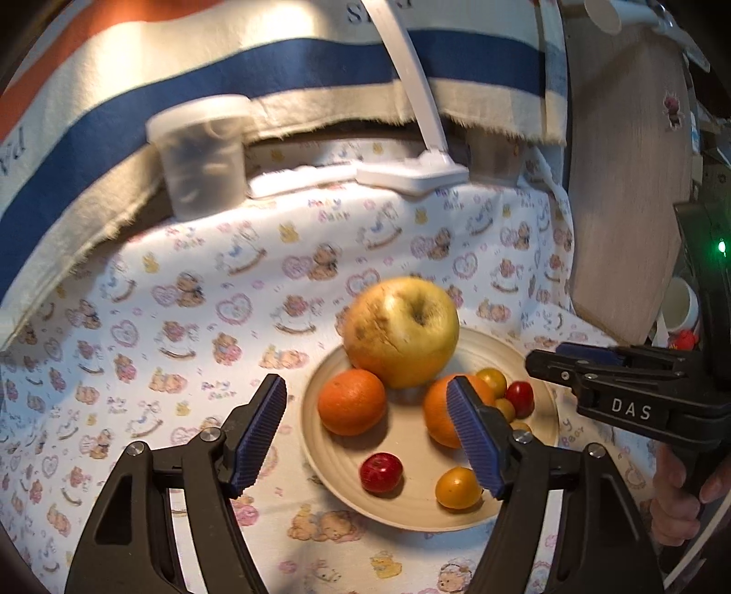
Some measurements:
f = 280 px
Okay, the spot at (511, 119) versus the spot at (181, 136): which one's closer to the camera?
Answer: The spot at (181, 136) is the nearer one.
Is the spot at (438, 455) nearer to the point the photo was taken from than the spot at (360, 530)? Yes or no?
Answer: no
Find the real distance, not the image one, between the spot at (448, 317) and the spot at (438, 455). No need to be exact.
Answer: Straight line: 102mm.
What distance separates the spot at (511, 119) from the spot at (360, 530)? No need to be exact.
Answer: It comes to 382mm.
